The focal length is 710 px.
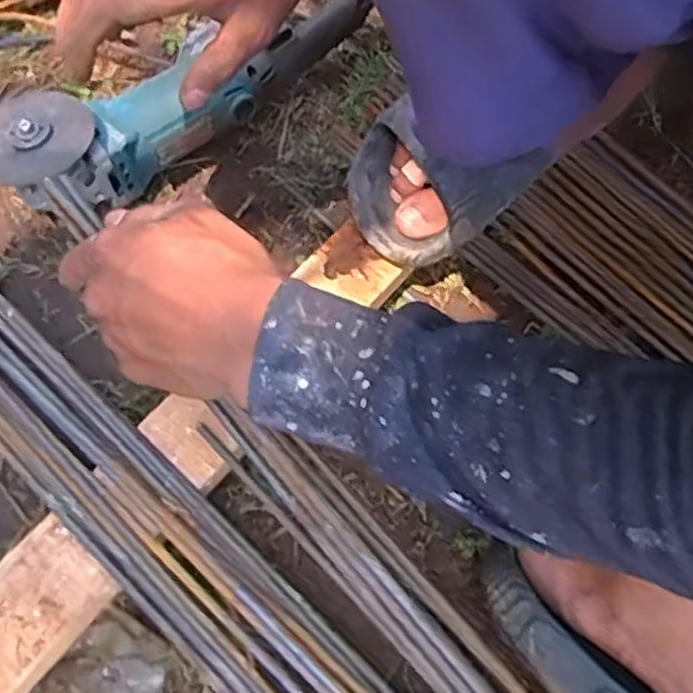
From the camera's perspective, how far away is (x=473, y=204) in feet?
1.582

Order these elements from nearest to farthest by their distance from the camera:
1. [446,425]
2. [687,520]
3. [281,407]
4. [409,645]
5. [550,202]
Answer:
1. [687,520]
2. [446,425]
3. [281,407]
4. [409,645]
5. [550,202]

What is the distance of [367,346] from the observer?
0.292m

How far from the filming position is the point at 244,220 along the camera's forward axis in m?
0.550

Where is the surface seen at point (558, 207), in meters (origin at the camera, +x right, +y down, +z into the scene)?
(0.162, -0.109, 0.540)

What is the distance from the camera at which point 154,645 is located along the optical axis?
422mm

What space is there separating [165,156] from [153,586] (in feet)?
0.966

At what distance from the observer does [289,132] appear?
574mm

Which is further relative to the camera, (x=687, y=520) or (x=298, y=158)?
(x=298, y=158)

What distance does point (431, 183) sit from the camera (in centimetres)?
47.8

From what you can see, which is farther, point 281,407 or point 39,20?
point 39,20

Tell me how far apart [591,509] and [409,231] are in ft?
0.901

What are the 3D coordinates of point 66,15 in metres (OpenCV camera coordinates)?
(-0.144, -0.170, 0.339)

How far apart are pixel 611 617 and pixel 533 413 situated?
0.185 m

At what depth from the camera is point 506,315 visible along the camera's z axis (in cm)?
54.6

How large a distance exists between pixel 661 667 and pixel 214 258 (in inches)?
11.63

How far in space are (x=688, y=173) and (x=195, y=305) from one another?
0.468 m

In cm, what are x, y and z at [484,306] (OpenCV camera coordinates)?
(10.3, -3.4, 53.9)

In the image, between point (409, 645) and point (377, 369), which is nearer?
point (377, 369)

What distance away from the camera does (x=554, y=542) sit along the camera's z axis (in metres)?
0.281

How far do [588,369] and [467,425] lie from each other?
0.161 ft

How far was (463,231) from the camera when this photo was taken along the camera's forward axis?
0.493 metres

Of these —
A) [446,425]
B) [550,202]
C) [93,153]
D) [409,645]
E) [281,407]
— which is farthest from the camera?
[550,202]
